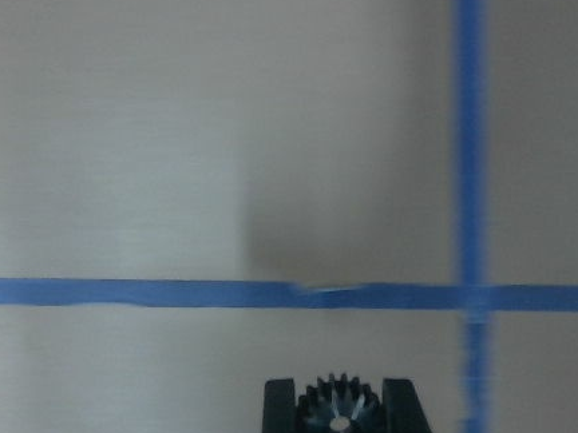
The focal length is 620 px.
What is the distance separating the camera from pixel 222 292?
0.227 metres

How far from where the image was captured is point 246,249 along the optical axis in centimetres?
22.5

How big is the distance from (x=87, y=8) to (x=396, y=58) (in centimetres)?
10.8

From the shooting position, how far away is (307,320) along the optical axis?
230 mm

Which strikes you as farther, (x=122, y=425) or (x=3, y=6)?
(x=122, y=425)

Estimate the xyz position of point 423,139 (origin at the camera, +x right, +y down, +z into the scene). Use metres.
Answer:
(0.048, -0.027, 0.220)

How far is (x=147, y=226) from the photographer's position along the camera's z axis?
0.223 meters

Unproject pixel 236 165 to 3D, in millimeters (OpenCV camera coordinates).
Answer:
(-19, -18, 220)

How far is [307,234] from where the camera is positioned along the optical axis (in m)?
0.225

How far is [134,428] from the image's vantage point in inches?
9.25

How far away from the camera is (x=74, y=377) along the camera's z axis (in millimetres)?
232

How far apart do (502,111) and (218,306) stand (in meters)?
0.124

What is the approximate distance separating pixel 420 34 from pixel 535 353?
125 mm

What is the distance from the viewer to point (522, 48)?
0.215m

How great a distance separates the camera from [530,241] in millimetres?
226

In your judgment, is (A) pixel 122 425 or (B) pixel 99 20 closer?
(B) pixel 99 20

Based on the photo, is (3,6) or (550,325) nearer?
(3,6)

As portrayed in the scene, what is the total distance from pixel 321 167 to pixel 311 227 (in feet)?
0.073

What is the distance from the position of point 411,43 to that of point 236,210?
85 millimetres

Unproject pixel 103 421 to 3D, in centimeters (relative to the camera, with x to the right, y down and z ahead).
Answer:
(-6.9, 7.7, 23.4)

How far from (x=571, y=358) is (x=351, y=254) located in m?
0.092
